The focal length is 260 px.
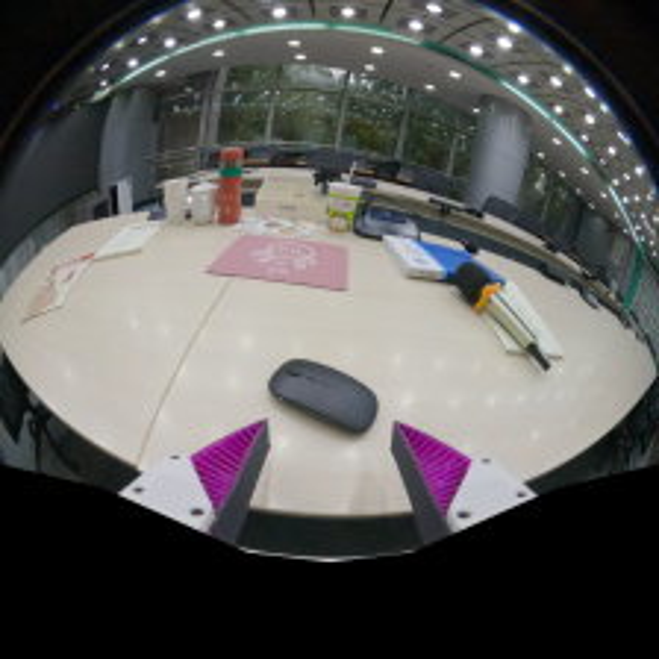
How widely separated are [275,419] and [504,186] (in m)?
4.37

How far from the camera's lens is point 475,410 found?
0.869 ft

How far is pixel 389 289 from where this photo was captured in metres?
0.46

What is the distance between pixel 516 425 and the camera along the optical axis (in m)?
0.25

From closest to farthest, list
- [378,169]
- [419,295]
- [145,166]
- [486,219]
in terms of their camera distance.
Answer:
[419,295] < [486,219] < [378,169] < [145,166]

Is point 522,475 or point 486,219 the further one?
point 486,219

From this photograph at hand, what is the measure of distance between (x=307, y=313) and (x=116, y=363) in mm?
280

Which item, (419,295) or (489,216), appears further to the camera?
(489,216)

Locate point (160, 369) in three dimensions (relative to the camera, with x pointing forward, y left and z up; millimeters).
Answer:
(248, 196, -47)

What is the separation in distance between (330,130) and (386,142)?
1155 millimetres

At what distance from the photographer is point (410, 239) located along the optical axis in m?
0.67

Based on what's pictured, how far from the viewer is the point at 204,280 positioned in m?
0.40

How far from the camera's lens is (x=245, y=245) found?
529mm

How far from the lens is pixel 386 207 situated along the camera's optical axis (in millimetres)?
1679

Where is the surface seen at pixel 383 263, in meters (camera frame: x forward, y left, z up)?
(0.552, -0.120, 0.145)

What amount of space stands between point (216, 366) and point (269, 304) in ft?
0.45

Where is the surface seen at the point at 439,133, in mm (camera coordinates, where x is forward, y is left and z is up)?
(3842, -2320, 4116)

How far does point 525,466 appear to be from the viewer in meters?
0.20

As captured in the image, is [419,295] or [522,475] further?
[419,295]

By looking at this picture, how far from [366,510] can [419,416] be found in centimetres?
12.0

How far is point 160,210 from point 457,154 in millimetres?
5781

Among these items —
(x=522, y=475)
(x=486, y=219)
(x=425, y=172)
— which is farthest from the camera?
(x=425, y=172)

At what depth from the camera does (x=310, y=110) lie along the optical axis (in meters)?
3.58
